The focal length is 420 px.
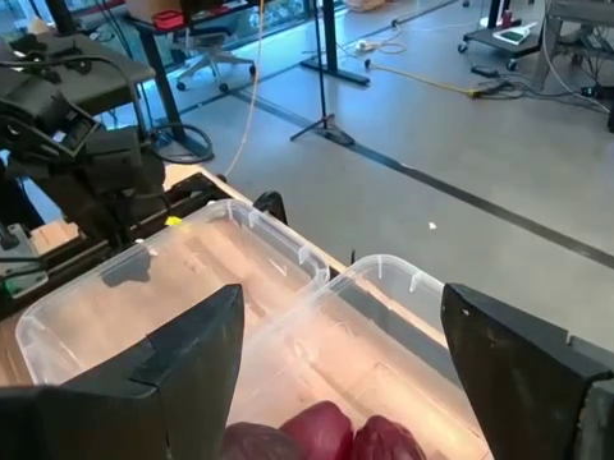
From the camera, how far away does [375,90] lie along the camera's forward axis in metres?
3.177

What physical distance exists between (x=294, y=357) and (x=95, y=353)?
0.854 ft

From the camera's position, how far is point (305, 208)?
7.067 feet

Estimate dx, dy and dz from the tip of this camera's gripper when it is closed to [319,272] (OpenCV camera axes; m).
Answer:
(0.000, 0.022, 0.286)

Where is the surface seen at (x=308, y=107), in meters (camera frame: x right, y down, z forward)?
(0.016, -0.898, 3.051)

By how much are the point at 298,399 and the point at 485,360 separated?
0.406 meters

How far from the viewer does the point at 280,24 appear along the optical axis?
13.512 ft

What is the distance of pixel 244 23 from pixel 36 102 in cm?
367.7

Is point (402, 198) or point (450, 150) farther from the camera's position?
point (450, 150)

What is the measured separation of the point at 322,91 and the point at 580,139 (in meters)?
1.642

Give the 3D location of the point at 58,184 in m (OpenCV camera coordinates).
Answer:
(-0.264, -0.048, 0.442)

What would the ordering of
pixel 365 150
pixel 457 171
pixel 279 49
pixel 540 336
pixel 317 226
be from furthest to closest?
pixel 279 49, pixel 365 150, pixel 457 171, pixel 317 226, pixel 540 336

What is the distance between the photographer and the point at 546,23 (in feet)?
9.051

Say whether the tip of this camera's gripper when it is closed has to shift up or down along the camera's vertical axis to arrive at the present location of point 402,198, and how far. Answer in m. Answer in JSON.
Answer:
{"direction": "up", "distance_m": 0.180}

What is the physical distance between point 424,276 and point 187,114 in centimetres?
311.3

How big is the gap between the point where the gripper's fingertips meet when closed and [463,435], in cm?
37.9

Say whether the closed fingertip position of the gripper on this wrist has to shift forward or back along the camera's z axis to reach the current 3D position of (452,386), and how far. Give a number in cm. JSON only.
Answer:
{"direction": "forward", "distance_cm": 33.5}

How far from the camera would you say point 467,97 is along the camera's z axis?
9.655 ft

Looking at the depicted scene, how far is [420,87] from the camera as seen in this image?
314.4cm

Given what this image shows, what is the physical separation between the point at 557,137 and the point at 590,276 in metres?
1.153

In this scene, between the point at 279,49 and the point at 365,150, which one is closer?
the point at 365,150

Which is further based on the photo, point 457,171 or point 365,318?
point 457,171

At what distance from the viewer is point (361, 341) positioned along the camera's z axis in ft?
1.640

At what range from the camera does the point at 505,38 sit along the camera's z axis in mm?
3219

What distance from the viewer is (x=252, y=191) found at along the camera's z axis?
2.319 m

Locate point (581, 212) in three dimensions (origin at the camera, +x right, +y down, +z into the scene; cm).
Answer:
(129.6, -8.1, 192.6)

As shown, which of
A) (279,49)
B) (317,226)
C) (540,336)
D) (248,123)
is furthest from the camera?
(279,49)
